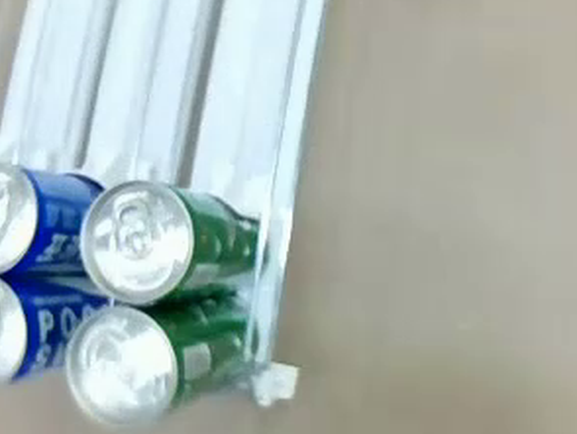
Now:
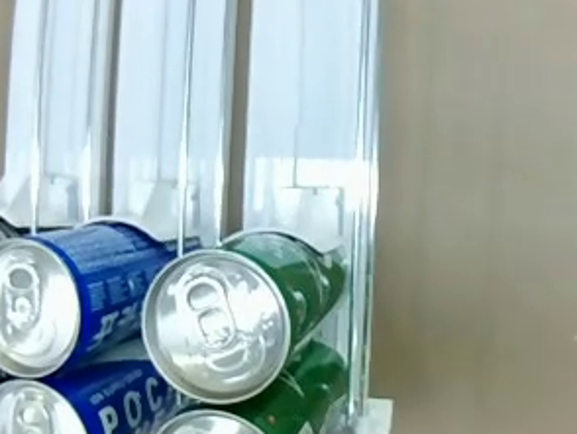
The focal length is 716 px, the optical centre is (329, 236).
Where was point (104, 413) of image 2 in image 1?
[43, 314]
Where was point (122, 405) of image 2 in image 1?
[59, 315]
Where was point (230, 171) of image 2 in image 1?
[184, 156]
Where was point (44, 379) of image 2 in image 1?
out of view
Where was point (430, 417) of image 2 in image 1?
[329, 387]
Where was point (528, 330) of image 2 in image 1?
[422, 317]
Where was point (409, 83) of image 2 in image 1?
[340, 96]
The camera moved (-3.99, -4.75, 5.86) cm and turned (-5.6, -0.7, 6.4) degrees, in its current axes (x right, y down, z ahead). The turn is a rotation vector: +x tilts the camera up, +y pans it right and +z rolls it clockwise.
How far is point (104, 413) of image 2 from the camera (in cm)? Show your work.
Match in image 1: (43, 314)
Lens distortion: too large to triangulate
Depth by eye ≈ 25.8 cm
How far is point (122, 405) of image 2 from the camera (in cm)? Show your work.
Match in image 1: (59, 315)
Lens distortion: too large to triangulate
Depth by eye ≈ 27.1 cm
